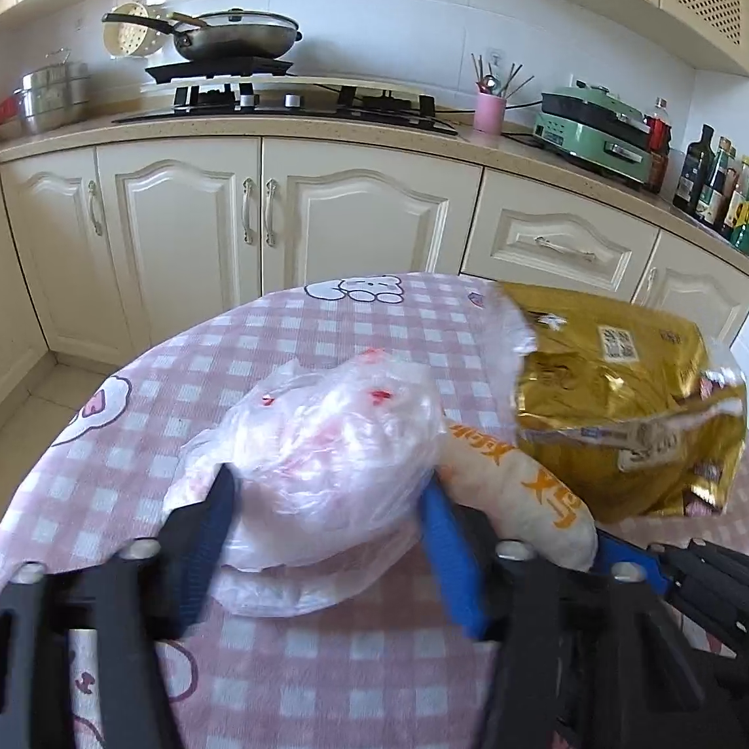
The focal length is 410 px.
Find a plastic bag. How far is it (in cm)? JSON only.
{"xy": [334, 454], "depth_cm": 10.6}
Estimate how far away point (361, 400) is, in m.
0.109
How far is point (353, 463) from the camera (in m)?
0.103
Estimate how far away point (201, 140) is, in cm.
67.1
